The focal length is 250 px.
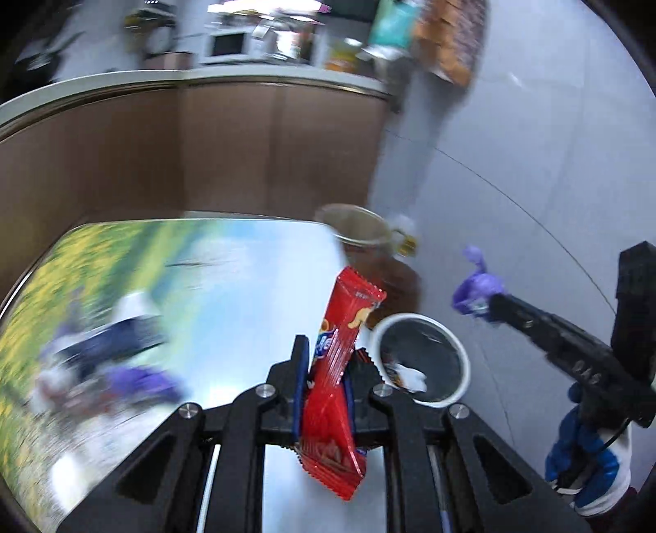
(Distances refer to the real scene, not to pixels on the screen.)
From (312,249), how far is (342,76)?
83.7 cm

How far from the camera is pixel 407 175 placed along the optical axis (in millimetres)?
883

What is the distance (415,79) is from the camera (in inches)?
24.79

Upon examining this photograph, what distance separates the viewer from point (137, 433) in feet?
0.468

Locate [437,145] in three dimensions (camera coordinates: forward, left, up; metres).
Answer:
(0.754, -0.405, 0.471)

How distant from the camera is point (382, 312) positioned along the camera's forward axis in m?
0.816

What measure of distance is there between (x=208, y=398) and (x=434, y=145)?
0.975 metres

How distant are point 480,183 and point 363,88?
630 mm

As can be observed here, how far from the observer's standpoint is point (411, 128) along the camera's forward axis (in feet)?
2.486

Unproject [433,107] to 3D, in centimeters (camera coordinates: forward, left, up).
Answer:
(69.3, -39.1, 60.6)

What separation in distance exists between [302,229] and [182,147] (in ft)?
3.103

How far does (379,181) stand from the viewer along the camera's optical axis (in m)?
0.984

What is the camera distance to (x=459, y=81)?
0.511m

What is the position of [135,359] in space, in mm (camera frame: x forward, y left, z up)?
(197, 199, -88)

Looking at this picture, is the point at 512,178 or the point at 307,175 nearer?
the point at 512,178

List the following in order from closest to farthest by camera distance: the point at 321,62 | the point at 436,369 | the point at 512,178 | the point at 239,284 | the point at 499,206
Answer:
the point at 239,284 → the point at 512,178 → the point at 499,206 → the point at 436,369 → the point at 321,62

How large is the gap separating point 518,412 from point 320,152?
1.109 meters

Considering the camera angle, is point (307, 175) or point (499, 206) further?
point (307, 175)

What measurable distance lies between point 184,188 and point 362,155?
86.7 cm

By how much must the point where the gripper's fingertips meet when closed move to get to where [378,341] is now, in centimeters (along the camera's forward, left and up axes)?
(38.3, -11.4, -10.5)

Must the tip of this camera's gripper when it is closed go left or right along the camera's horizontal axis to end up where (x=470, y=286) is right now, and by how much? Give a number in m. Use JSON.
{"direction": "right", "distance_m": 0.119}

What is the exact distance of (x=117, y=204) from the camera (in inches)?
23.16

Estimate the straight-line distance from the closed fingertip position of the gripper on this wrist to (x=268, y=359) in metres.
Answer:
0.130

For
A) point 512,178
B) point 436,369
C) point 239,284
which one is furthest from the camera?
point 436,369

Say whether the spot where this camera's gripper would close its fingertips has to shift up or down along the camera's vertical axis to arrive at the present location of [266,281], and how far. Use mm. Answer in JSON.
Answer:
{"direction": "up", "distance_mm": 28}

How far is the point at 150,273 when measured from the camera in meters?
0.292
